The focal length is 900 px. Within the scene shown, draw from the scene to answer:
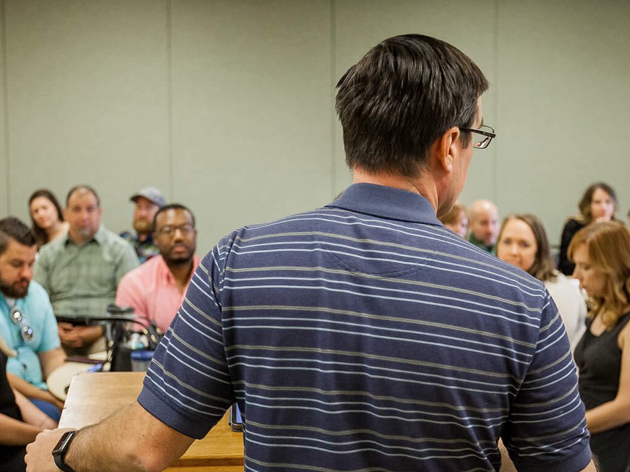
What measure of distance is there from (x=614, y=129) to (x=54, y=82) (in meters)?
4.78

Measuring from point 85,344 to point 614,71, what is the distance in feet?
17.0

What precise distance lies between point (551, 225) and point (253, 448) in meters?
6.96

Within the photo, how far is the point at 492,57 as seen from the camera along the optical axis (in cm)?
766

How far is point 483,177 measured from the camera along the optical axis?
7705 mm

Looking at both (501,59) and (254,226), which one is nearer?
(254,226)

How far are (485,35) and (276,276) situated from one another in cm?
690

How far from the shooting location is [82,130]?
762 centimetres

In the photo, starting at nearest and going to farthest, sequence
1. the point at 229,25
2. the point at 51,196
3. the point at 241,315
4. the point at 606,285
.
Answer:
the point at 241,315 → the point at 606,285 → the point at 51,196 → the point at 229,25

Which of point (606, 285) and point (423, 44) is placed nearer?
point (423, 44)

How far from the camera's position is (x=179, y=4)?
7534mm

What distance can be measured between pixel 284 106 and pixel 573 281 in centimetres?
409

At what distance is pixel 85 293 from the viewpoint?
552cm

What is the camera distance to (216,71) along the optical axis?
24.9 feet

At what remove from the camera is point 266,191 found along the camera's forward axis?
25.3ft

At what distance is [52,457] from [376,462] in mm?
523

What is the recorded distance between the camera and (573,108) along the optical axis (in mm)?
7703

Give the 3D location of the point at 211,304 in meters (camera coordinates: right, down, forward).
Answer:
(-0.13, 0.09, 1.16)

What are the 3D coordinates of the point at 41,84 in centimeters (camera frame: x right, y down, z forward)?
(-229, -127, 759)

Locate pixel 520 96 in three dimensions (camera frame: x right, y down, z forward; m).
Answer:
(1.76, -1.19, 7.69)

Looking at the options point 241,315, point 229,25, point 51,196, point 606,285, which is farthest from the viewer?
point 229,25

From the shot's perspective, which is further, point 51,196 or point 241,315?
point 51,196

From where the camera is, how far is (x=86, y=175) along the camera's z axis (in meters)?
7.65
